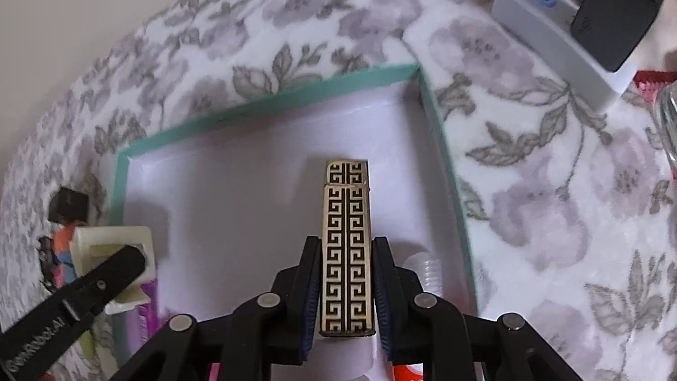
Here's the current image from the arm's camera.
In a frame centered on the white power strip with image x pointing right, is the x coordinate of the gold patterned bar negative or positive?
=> negative
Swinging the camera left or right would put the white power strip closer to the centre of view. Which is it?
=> right
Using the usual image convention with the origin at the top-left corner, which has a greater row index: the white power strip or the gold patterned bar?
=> the gold patterned bar
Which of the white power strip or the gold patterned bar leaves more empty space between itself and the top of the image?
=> the gold patterned bar
